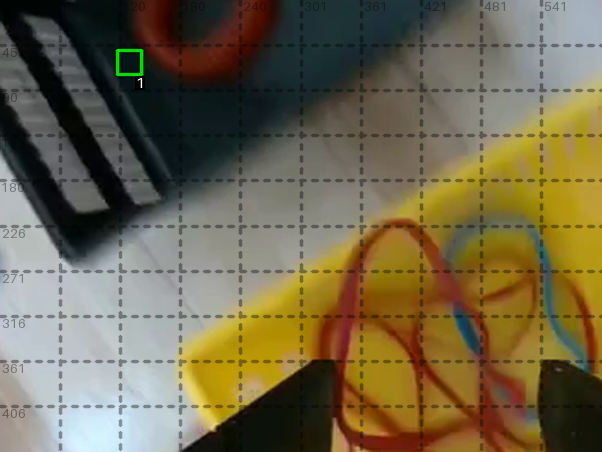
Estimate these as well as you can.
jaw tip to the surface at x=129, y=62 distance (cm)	18.4
